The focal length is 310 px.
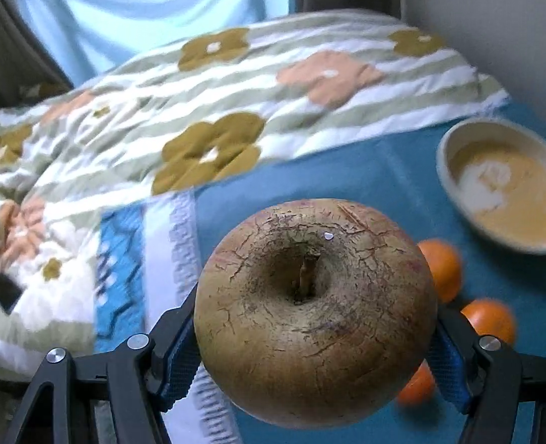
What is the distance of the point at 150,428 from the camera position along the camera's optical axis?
2.02 inches

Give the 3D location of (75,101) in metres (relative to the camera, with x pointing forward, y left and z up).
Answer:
(0.880, 0.724, 0.403)

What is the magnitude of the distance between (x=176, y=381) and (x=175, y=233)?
0.887 feet

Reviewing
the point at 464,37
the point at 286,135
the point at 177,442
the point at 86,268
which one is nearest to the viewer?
the point at 177,442

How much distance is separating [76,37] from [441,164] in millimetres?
1590

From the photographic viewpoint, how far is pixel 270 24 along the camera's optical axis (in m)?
0.979

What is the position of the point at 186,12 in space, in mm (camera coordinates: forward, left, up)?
(1162, 440, 948)

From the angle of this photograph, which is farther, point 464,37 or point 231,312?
point 464,37

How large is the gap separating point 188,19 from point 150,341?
59.72 inches

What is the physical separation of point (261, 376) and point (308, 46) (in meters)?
1.011

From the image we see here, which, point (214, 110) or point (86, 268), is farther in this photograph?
point (214, 110)

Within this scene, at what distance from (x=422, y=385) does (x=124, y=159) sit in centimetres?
77.4

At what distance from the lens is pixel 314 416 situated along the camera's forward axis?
68 mm

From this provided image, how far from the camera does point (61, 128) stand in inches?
31.73

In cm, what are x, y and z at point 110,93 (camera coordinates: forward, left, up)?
(89.0, 57.1, 41.6)

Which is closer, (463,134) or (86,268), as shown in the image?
(463,134)

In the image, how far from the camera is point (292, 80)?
2.546 ft

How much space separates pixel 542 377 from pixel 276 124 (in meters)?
0.694

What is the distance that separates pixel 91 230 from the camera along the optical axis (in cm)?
60.2

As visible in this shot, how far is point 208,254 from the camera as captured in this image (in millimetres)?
310

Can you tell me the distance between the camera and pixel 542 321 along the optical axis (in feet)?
0.669

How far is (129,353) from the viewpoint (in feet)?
0.243

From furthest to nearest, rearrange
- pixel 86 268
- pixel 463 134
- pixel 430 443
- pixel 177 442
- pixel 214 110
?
pixel 214 110 > pixel 86 268 > pixel 463 134 > pixel 177 442 > pixel 430 443
